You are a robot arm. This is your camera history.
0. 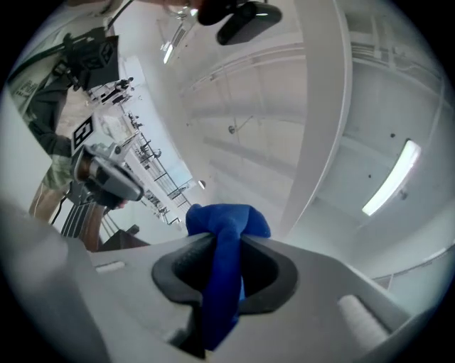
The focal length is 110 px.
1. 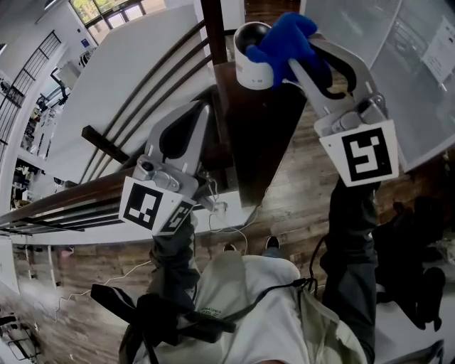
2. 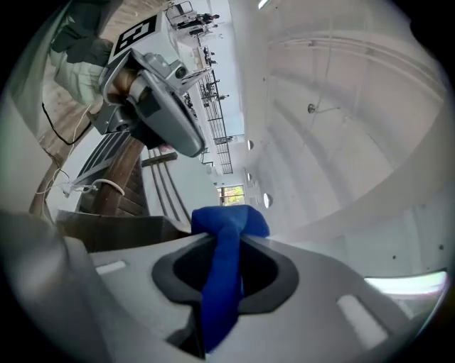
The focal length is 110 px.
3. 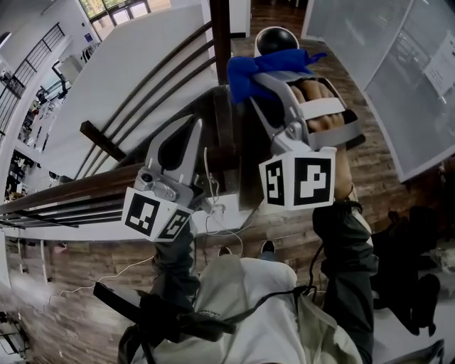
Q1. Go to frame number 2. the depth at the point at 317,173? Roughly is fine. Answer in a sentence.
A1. The image puts the point at 317,173 at a depth of 2.2 m.

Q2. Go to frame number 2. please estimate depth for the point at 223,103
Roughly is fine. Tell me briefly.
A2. The point at 223,103 is at a depth of 4.9 m.

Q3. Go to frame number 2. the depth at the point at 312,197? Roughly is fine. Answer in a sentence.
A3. Looking through the camera, the point at 312,197 is about 2.4 m away.

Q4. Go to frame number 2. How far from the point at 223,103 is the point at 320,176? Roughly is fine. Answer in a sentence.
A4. The direct distance between the point at 320,176 and the point at 223,103 works out to 5.4 m.

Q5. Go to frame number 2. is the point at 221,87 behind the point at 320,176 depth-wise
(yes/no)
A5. Yes.

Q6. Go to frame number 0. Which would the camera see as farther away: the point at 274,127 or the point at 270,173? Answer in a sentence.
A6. Between the point at 274,127 and the point at 270,173, the one lying at greater depth is the point at 270,173.

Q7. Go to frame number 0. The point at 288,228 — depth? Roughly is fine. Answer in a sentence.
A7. Relative to the camera, the point at 288,228 sits at a depth of 1.5 m.

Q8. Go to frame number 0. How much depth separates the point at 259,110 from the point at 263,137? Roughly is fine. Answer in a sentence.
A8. Behind the point at 259,110, at a greater camera distance, sits the point at 263,137, by 0.4 m.

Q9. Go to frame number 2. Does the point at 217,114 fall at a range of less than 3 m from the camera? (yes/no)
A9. No.

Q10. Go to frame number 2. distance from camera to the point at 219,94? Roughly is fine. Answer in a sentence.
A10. Along the camera's viewing axis, the point at 219,94 is 4.6 m out.

